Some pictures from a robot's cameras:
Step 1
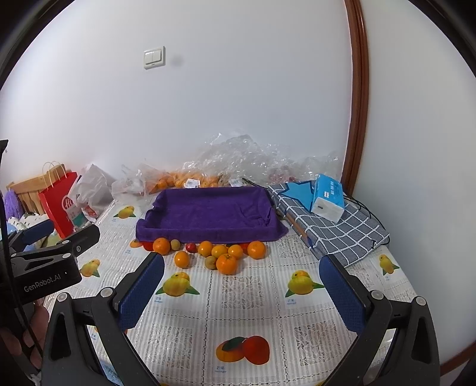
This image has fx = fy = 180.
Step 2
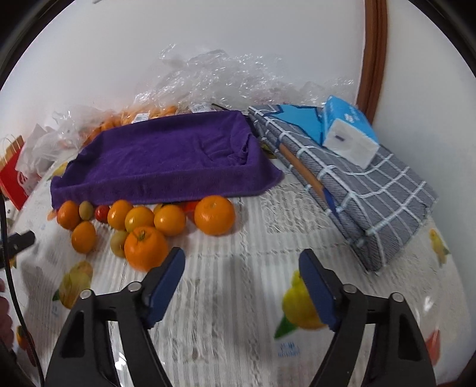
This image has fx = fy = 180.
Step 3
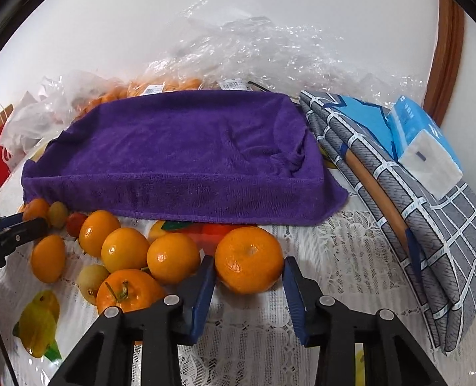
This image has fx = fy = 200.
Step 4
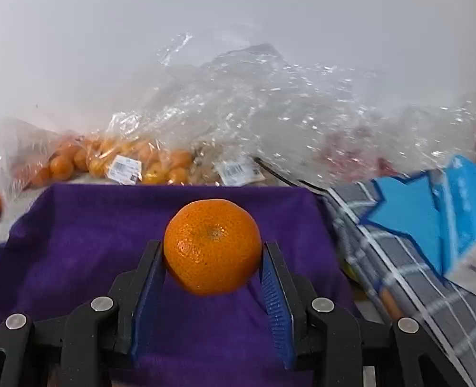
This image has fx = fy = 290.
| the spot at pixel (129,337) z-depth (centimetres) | 6.6 |
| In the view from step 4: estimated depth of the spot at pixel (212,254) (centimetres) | 10.4 |
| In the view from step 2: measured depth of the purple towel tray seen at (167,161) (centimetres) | 26.9 |
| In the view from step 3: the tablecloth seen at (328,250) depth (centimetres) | 13.6 |
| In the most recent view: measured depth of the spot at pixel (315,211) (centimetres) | 29.6 |
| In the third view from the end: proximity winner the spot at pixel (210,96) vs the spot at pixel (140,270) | spot at pixel (140,270) |
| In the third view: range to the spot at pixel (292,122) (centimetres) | 20.8 |
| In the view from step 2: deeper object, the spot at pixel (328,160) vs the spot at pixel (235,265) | spot at pixel (328,160) |
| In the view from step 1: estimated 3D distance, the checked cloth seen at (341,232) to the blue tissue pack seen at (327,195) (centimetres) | 10.7 |
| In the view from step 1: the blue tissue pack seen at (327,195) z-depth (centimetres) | 45.9 |
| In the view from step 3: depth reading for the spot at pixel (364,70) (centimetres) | 33.6 |
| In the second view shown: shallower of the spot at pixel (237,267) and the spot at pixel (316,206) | spot at pixel (237,267) |
